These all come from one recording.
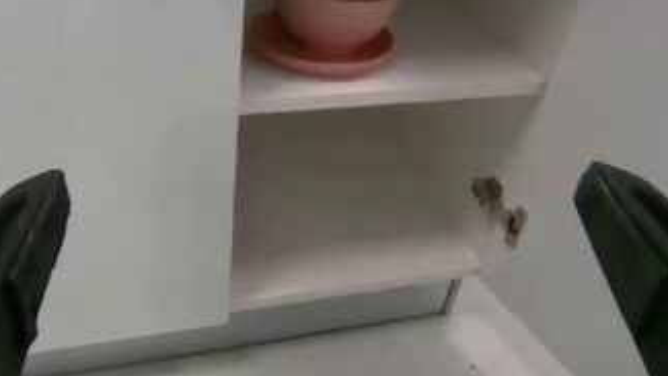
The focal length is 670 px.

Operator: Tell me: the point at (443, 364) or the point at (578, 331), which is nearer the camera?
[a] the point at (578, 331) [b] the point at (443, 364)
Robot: a
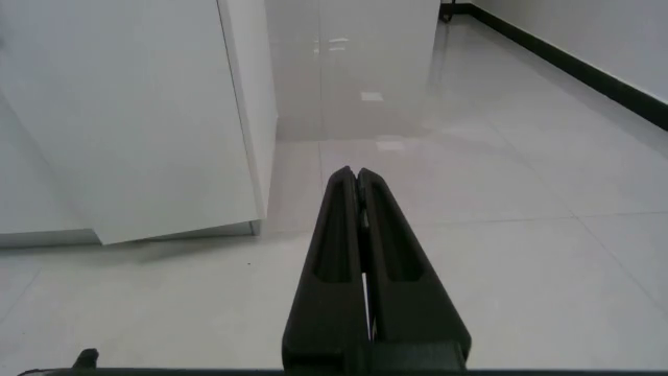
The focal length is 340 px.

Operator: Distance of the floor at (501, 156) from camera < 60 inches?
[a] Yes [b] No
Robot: a
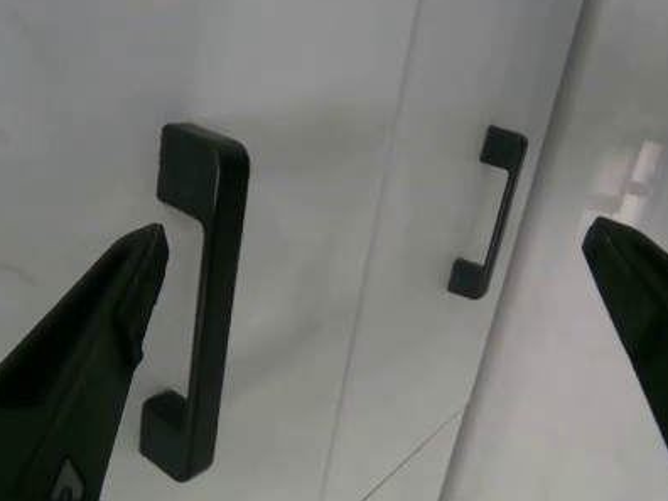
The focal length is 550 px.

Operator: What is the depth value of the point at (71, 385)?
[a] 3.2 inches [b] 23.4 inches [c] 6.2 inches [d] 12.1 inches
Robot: a
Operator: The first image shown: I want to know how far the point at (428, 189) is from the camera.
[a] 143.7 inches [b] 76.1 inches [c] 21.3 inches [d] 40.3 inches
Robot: d
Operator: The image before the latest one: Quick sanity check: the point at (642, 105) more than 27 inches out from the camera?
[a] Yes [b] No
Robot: a
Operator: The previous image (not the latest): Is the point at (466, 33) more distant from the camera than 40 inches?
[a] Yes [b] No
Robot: a
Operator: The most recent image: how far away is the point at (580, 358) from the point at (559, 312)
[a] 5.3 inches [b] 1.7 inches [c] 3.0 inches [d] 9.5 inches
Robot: b
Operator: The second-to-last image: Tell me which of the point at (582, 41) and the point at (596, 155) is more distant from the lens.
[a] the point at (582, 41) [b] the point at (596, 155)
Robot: a
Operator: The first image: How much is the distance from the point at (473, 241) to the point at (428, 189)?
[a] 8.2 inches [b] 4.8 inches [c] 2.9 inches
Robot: b
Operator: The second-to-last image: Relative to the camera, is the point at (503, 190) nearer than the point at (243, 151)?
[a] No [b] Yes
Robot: a
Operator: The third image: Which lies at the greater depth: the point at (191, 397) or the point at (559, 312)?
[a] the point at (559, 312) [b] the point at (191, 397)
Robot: a
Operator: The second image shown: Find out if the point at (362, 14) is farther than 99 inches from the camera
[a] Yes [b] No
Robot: b
